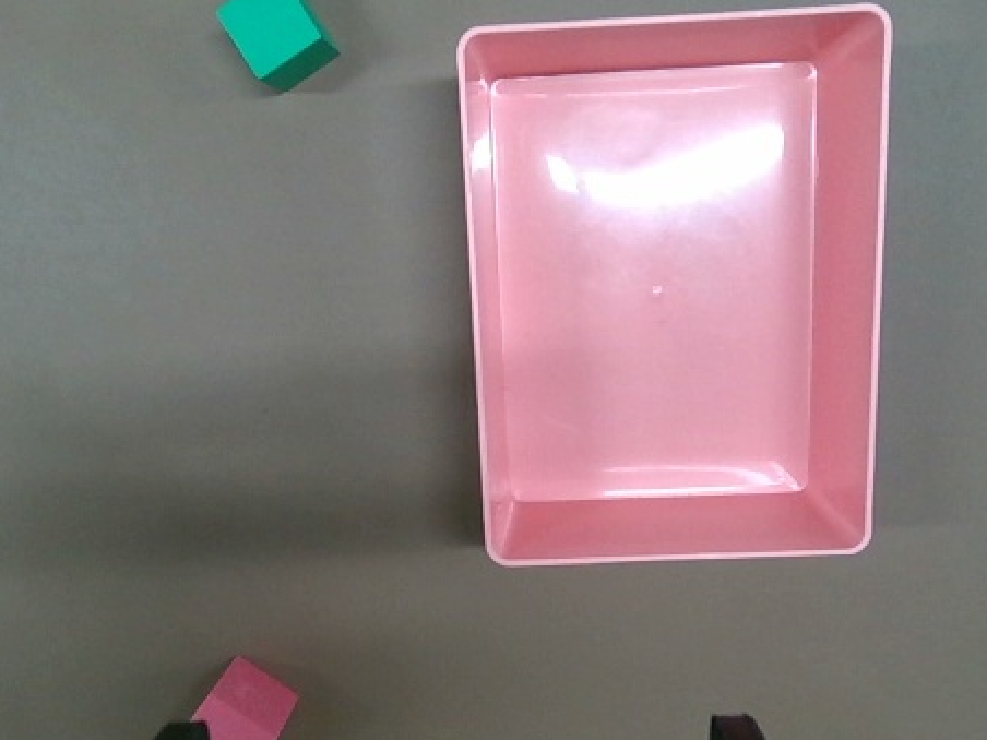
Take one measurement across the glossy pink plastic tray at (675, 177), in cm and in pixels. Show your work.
True size ≈ 32.6 cm
Edge pixels: (672, 17), (702, 558)
Apparent size = √((702 - 672)² + (558 - 17)²) = 542 px
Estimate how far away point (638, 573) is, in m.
0.643
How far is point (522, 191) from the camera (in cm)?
58.3
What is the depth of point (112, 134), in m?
0.586
